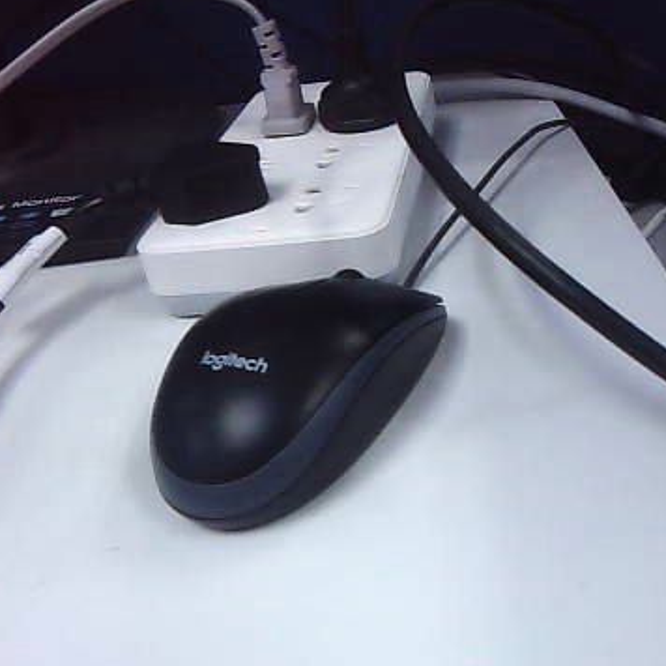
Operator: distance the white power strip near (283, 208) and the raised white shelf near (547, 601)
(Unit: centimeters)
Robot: 18.3 cm.
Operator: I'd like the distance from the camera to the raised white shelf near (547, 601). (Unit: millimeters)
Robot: 190 mm.
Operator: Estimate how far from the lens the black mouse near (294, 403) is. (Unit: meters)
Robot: 0.211 m.
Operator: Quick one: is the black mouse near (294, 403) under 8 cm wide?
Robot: Yep.
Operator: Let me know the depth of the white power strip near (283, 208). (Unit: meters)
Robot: 0.304 m.
